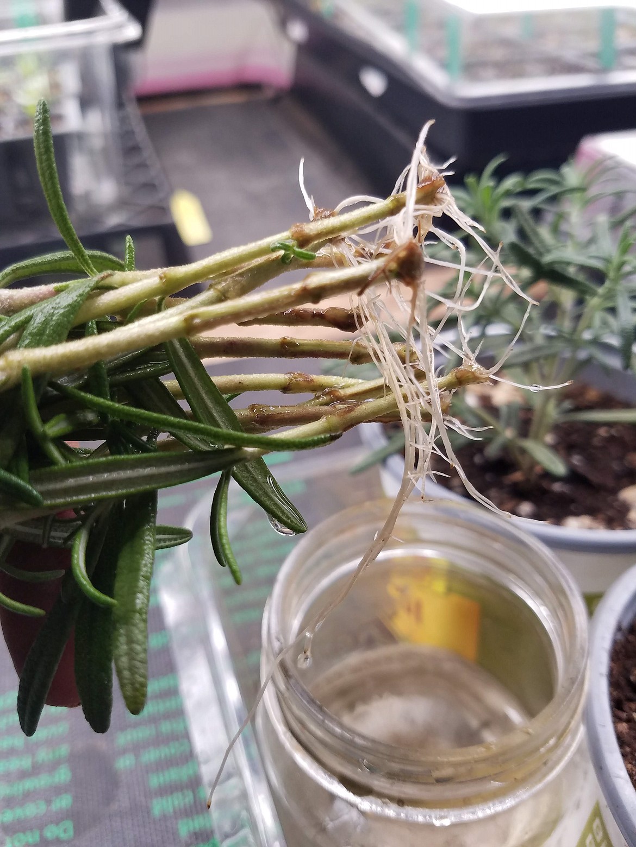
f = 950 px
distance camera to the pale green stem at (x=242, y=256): 135 mm
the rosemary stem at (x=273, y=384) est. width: 3 mm
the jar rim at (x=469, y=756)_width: 57 mm
